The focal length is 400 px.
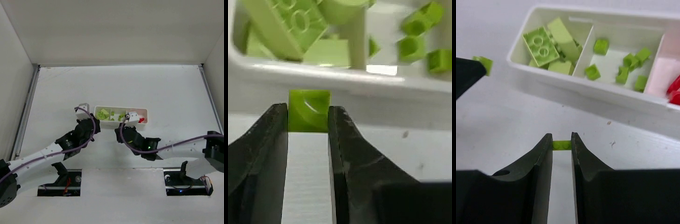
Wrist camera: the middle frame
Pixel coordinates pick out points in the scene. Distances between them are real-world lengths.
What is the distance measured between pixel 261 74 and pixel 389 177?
0.478ft

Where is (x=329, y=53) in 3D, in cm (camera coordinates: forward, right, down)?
(24.3, -0.7, -3.6)

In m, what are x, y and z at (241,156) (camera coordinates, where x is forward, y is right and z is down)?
(0.095, -0.023, 0.010)

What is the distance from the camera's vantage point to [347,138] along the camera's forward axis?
11.0cm

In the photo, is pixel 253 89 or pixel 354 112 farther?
pixel 354 112

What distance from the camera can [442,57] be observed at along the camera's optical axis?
297 millimetres

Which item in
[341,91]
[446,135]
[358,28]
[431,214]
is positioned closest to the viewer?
[431,214]

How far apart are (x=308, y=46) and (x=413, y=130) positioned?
0.118 metres

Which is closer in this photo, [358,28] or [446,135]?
[358,28]

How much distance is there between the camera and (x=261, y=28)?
8.47 inches

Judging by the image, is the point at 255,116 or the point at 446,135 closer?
the point at 255,116

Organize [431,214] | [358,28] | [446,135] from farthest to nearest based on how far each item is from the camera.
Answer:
[446,135]
[358,28]
[431,214]

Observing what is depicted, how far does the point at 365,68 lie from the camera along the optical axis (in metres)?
0.246

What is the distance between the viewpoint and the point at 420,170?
0.301 metres

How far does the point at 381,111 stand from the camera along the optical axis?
294mm

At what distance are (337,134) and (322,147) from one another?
0.162 m

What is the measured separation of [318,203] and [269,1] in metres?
0.136

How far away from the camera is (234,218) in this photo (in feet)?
0.194

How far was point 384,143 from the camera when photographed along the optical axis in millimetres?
293

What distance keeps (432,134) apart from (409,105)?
29 millimetres

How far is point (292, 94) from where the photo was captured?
0.479 ft

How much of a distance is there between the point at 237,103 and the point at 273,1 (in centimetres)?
7.6

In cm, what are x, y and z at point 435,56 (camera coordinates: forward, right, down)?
(30.1, 7.2, -4.2)
